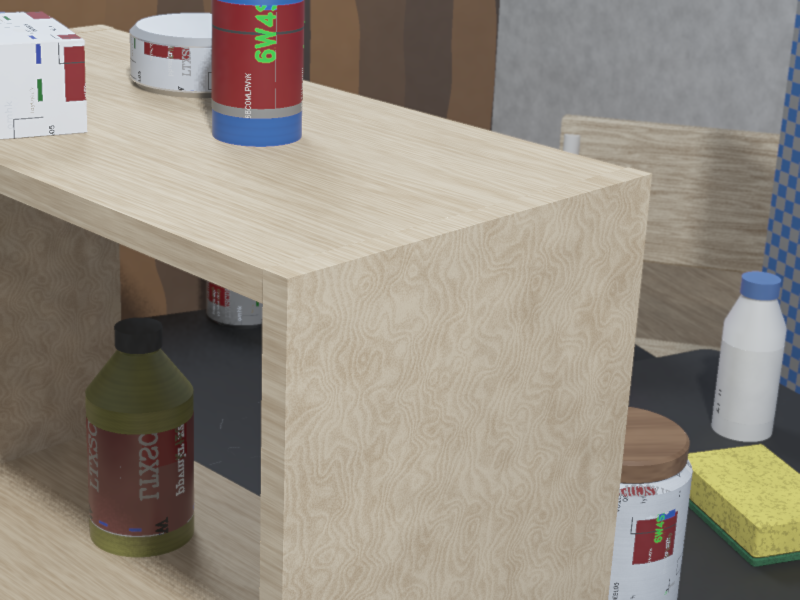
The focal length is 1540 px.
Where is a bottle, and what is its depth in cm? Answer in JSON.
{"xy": [140, 447], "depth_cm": 96.5}
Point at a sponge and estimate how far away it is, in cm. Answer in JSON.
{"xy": [749, 502], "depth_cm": 105.8}
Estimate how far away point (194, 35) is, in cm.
88.6
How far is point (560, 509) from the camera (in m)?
0.804
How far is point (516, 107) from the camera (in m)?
5.600
